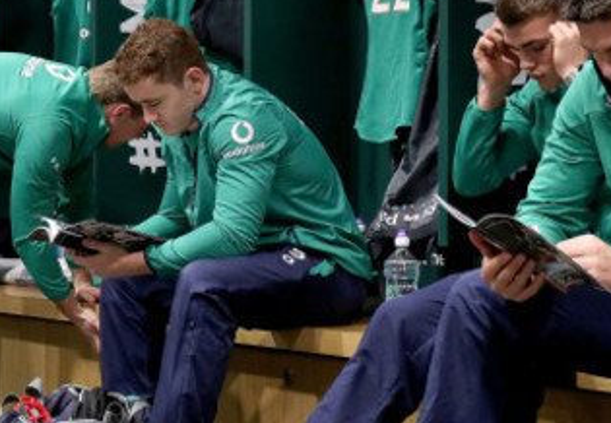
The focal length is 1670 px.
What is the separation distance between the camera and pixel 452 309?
8.81 ft

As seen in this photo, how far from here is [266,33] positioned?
427 centimetres

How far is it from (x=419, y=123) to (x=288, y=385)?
730mm

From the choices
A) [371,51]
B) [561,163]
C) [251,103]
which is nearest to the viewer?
[561,163]

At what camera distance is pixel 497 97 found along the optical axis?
3365mm

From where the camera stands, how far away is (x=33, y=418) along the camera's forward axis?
136 inches

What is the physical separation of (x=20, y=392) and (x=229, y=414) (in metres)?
0.97

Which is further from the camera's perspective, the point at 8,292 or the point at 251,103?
the point at 8,292

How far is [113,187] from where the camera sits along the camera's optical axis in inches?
187

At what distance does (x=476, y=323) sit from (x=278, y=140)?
1.01m

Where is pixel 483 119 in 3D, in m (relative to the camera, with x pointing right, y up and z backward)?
(0.36, 0.19, -3.39)

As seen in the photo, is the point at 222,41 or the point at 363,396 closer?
the point at 363,396

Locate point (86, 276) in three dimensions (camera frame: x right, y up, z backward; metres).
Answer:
(-0.55, -0.16, -4.20)

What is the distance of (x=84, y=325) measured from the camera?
4.08 meters

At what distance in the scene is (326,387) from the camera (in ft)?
12.1

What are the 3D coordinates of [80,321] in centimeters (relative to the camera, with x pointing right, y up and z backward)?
(-55, -27, -408)

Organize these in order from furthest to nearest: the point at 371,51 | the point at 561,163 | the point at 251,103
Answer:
the point at 371,51 → the point at 251,103 → the point at 561,163

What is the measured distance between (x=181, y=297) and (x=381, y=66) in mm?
1048

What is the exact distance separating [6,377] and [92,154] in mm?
908

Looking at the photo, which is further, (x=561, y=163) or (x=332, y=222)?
(x=332, y=222)

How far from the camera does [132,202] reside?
477 centimetres

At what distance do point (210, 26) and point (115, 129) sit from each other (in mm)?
713

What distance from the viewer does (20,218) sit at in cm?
383
